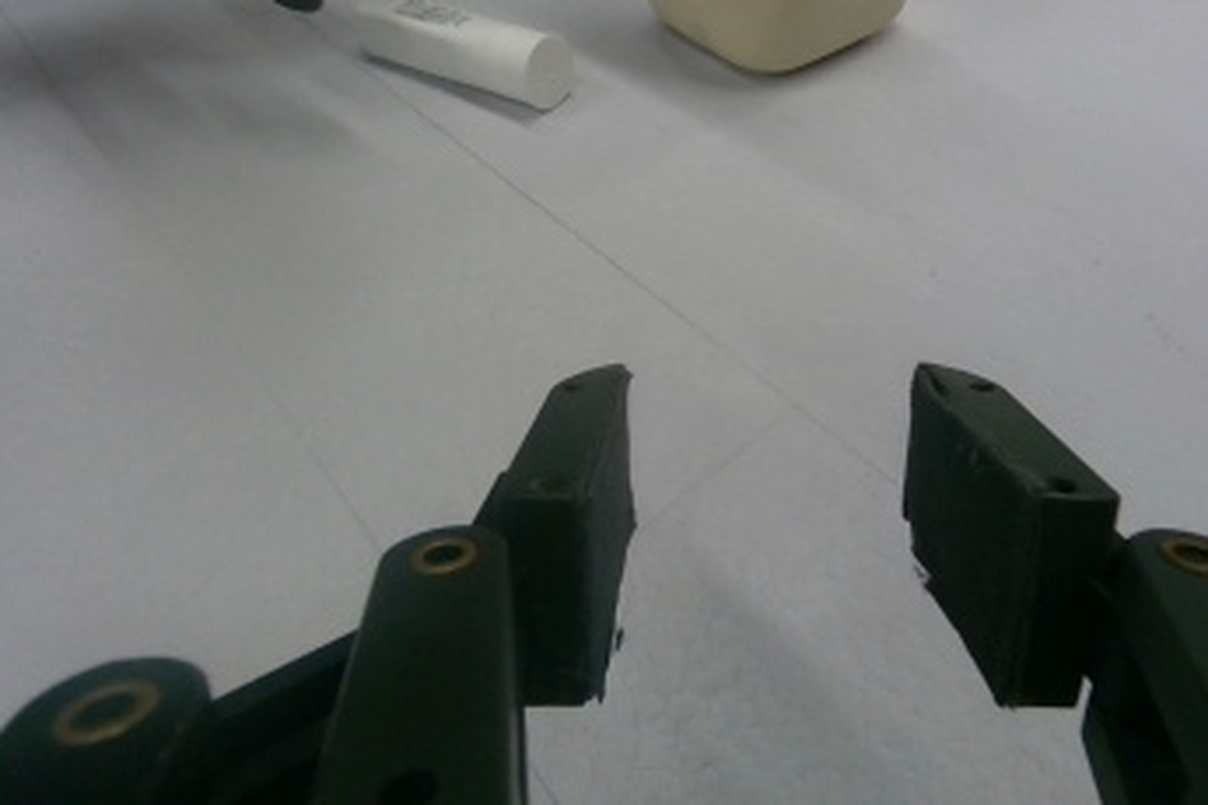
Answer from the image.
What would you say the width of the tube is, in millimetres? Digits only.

22

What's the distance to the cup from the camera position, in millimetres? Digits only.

246

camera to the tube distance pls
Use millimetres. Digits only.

261

